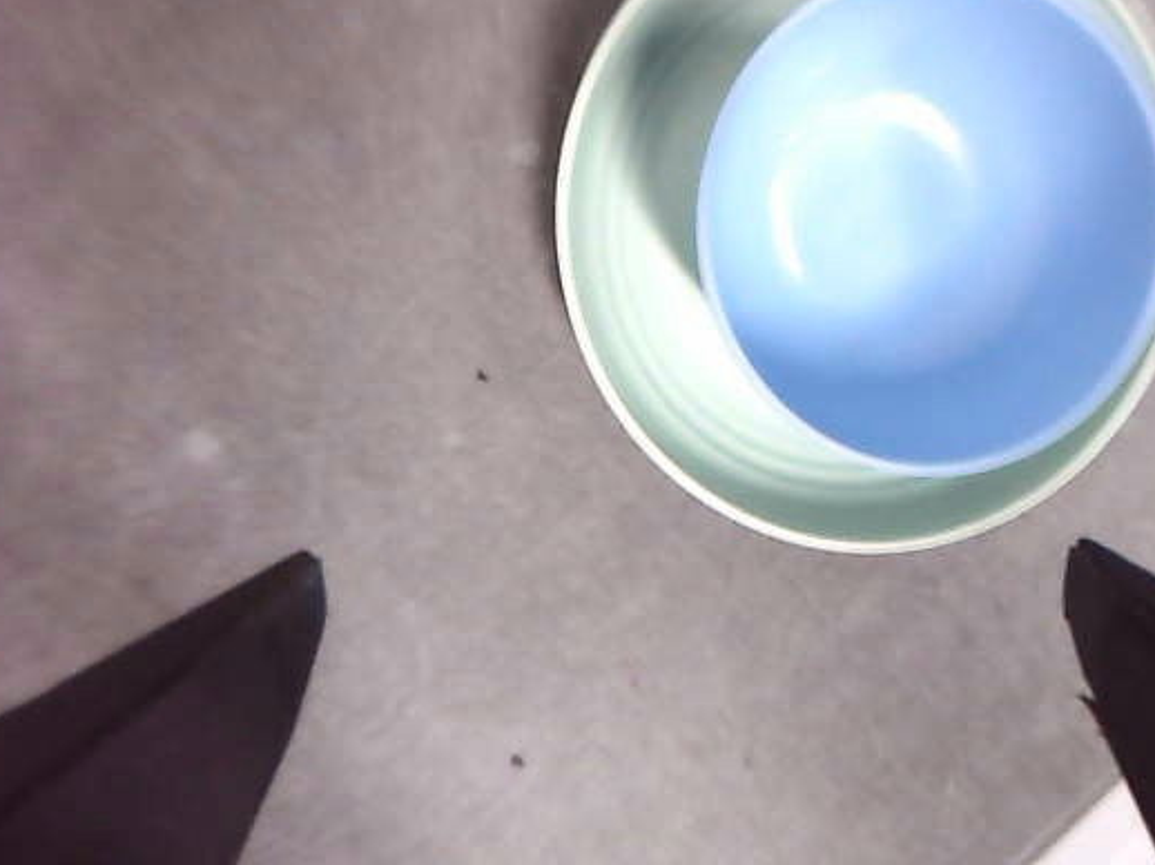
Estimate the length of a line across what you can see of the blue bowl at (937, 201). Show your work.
True size ≈ 13.4 cm
Opposite edges: (785, 404), (1099, 18)
Size in pixels = √((1099 − 785)² + (404 − 18)²) = 498 px
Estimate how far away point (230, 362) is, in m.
0.295
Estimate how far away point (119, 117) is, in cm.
28.4
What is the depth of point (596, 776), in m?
0.327
